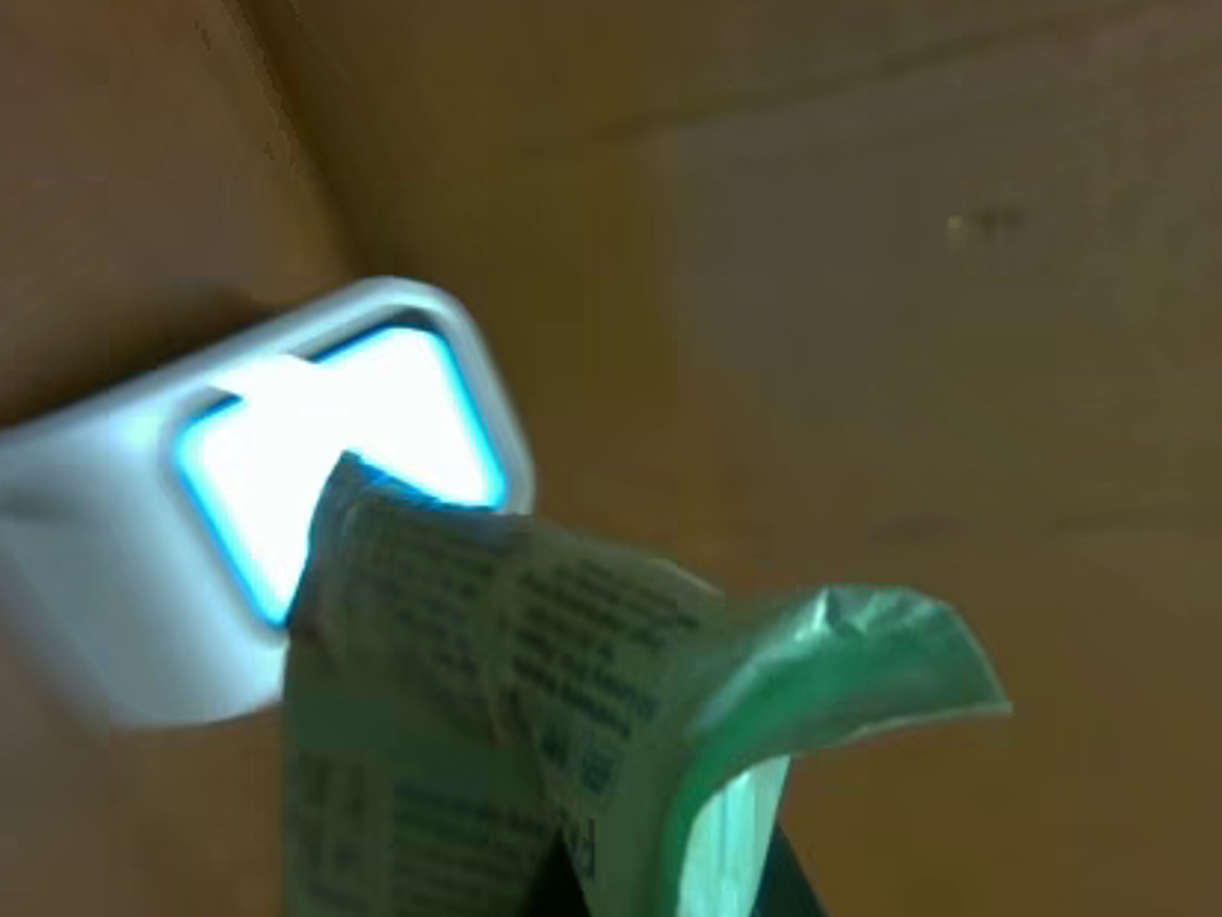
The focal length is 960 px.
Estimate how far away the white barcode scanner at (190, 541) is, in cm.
26.0
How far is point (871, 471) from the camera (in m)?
0.34
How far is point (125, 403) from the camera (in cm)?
23.8
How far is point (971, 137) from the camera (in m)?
0.27
